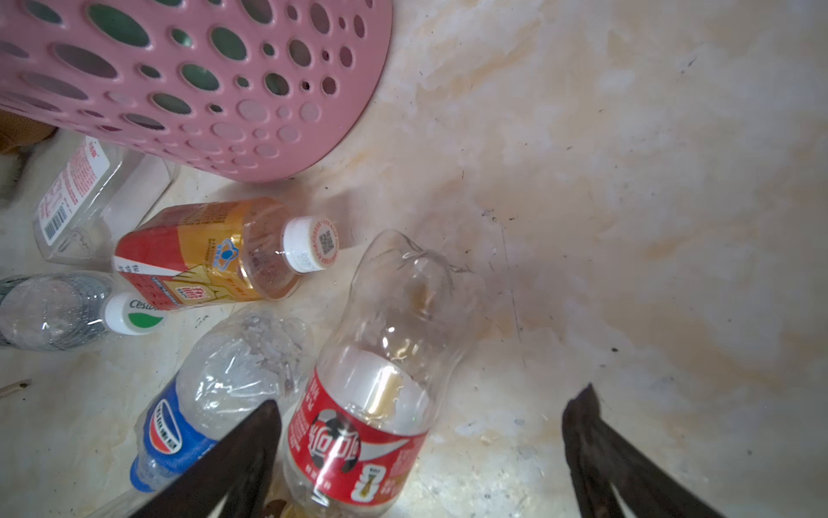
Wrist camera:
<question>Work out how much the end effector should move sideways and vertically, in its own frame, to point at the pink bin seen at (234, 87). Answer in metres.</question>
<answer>To center the pink bin seen at (234, 87) on the tool axis, the gripper moves 0.087 metres to the left and 0.093 metres up.</answer>
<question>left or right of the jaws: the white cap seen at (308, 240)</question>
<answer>Confirmed: left.</answer>
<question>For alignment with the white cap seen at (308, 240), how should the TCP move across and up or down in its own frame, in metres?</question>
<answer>To line the gripper up with the white cap seen at (308, 240) in its own frame, it should move 0.061 metres to the left and 0.023 metres up.</answer>
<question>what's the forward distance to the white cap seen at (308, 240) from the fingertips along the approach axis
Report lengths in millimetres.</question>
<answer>Approximately 85 millimetres.</answer>
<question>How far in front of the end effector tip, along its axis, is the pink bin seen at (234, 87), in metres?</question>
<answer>0.091 metres from the fingertips.</answer>
